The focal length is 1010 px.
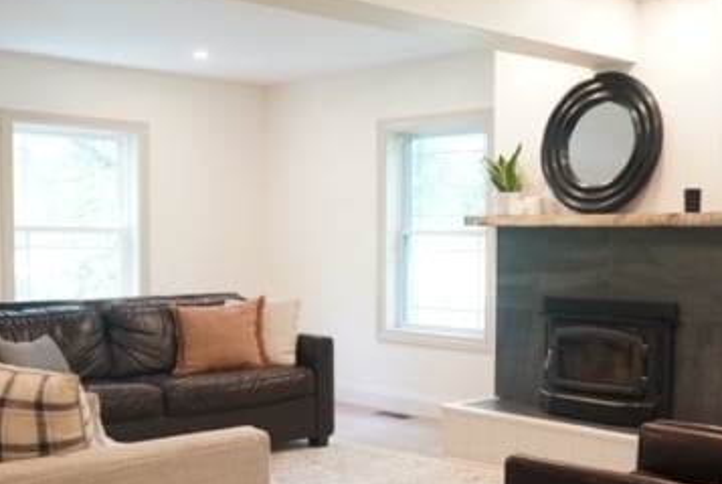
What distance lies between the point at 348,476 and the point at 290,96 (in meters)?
4.00

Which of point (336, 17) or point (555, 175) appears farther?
point (555, 175)

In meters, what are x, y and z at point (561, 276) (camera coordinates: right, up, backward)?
(1.11, -0.19, -5.57)

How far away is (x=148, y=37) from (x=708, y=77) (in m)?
3.43

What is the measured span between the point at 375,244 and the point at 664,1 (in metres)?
3.05

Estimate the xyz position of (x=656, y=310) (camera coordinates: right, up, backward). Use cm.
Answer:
(152, -35, -512)

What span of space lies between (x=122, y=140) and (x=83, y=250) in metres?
0.88

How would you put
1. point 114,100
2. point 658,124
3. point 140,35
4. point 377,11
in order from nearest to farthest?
point 377,11, point 658,124, point 140,35, point 114,100

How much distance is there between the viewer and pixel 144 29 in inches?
247

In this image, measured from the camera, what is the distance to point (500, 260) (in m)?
5.91

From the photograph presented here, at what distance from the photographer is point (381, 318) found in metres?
7.60

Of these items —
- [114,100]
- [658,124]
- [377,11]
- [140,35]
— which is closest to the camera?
[377,11]

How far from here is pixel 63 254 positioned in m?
7.52

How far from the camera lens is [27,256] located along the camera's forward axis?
24.0 feet

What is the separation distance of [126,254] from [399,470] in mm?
3401

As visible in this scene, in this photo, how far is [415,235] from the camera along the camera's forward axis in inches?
296

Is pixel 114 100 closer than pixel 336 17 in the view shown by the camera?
No

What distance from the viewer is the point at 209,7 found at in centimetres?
565

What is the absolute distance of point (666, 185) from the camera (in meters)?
5.24

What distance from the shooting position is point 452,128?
23.6 feet

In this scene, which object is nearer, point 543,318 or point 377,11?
point 377,11

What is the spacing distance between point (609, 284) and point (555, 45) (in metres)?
1.29

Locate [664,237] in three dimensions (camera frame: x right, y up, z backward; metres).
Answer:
(1.55, 0.02, -5.12)
